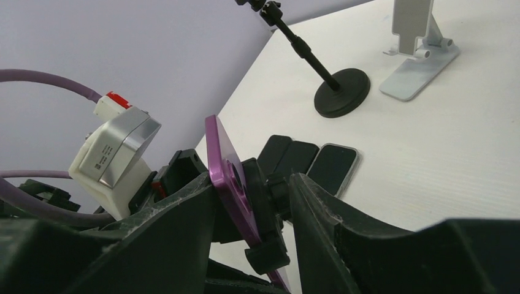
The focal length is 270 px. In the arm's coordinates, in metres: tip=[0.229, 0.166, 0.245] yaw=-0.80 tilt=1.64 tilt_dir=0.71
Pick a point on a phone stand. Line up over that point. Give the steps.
Phone stand: at (414, 26)
Where the gripper would land: (407, 285)
Offset right in the image: about 0.152 m
Offset up in the image: about 0.287 m
Image right, in the arm's axes = (cos(yaw), sin(yaw)) = (cos(-0.80), sin(-0.80)) = (0.697, -0.717)
Image up, in the arm's axes = (-sin(yaw), cos(yaw)) = (0.717, 0.697)
Move = offset right * image right + offset up * image up = 0.152 * (0.697, -0.717) + 0.287 * (0.717, 0.697) = (0.312, 0.091) m
Target = tip + move = (0.229, 0.166) + (0.312, 0.091) = (0.541, 0.257) m
Length of the move = sqrt(0.312^2 + 0.091^2) = 0.325 m
Lined up before moving (within 0.02 m)? 0.325 >= 0.02, so no
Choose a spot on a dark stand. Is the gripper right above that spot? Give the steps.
Dark stand: at (341, 92)
Where the gripper would land: (407, 285)
Offset right in the image: about 0.014 m, after correcting for the viewing angle (in raw pixels, the point is left of the landing spot)
Offset up in the image: about 0.325 m
Image right, in the arm's axes = (cos(yaw), sin(yaw)) = (cos(-0.80), sin(-0.80)) = (0.697, -0.717)
Image up, in the arm's axes = (-sin(yaw), cos(yaw)) = (0.717, 0.697)
Move = offset right * image right + offset up * image up = 0.014 * (0.697, -0.717) + 0.325 * (0.717, 0.697) = (0.243, 0.216) m
Target = tip + move = (0.229, 0.166) + (0.243, 0.216) = (0.472, 0.382) m
Length of the move = sqrt(0.243^2 + 0.216^2) = 0.325 m
Lined up (within 0.02 m)? 0.325 >= 0.02, so no
